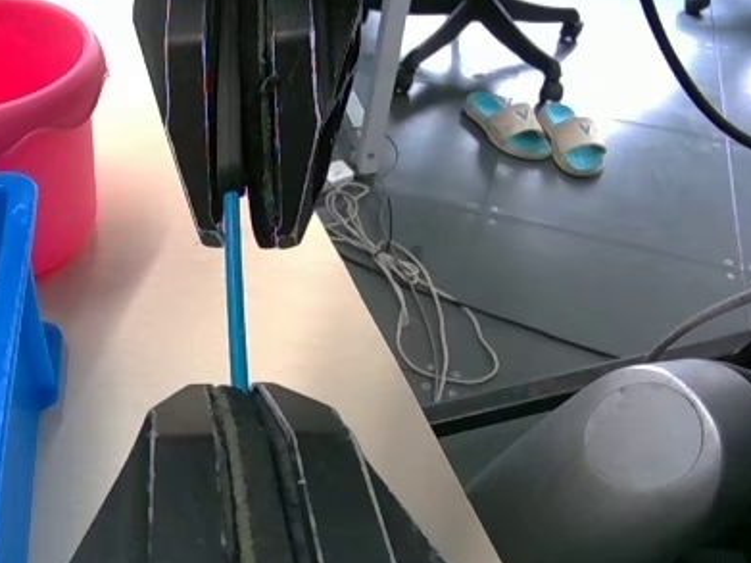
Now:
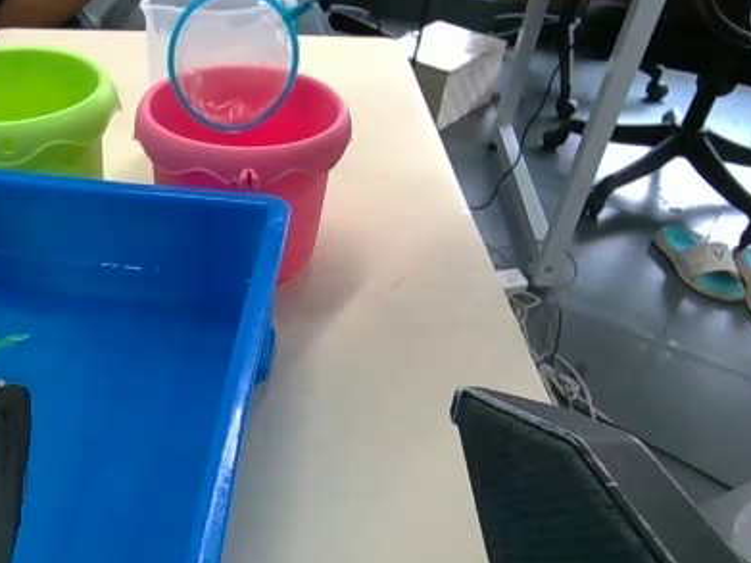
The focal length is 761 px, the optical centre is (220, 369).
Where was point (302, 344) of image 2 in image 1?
[98, 341]
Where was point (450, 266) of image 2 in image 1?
hidden
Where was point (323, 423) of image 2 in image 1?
hidden
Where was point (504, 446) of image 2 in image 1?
on the gripper
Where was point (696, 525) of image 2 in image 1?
on the gripper
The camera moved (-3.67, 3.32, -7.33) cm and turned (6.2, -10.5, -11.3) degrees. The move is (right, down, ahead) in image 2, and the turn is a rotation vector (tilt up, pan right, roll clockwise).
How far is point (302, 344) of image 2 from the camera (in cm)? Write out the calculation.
Match in image 1: (98, 341)
Lens distortion: small
Corrected for the turn = (98, 341) rotated by (-6.2, 10.5, 11.3) degrees = (237, 414)
Disparity in y = 414 - 344 = 70 px
Pixels from centre = 414 - 369 = 45 px
Depth = (focal length * move down - pixels from centre * move ahead) / disparity = (761 * 3.32 - 45 * (-7.33)) / 70 = (2526.52 - (-329.85)) / 70 = 2856.37 / 70 = 40.8 cm
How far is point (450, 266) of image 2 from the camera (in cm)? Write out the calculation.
Match in image 1: hidden, so can't triangulate
Depth ≈ 47.3 cm
